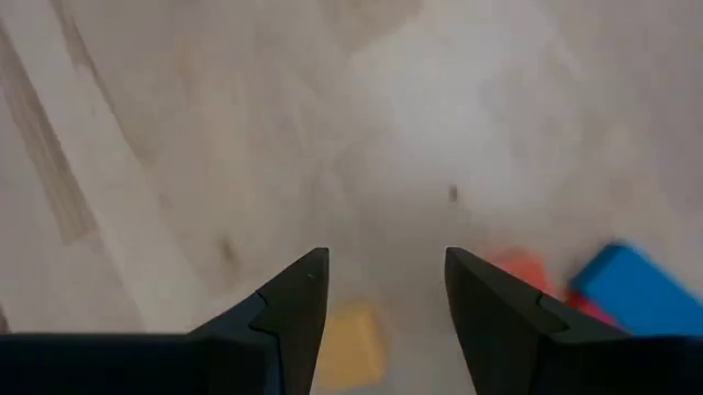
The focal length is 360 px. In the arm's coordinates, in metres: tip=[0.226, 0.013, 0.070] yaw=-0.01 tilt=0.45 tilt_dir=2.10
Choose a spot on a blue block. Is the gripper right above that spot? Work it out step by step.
Blue block: pixel (635, 292)
Going straight down, the gripper lands at: (410, 238)
Error right in the picture: about 0.097 m
Error up in the picture: about -0.019 m
Picture right, in the arm's axes = (cos(yaw), sin(yaw)) = (cos(-0.01), sin(-0.01)) = (1.000, -0.010)
Picture up, in the arm's axes = (-sin(yaw), cos(yaw)) = (0.010, 1.000)
Move = error right * picture right + error up * picture up = 0.097 * (1.000, -0.010) + (-0.019) * (0.010, 1.000) = (0.097, -0.020) m
New position = tip + move = (0.226, 0.013) + (0.097, -0.020) = (0.323, -0.007) m
Length of the move = sqrt(0.097^2 + (-0.020)^2) = 0.099 m
Lined up (within 0.02 m)? 0.099 >= 0.02, so no
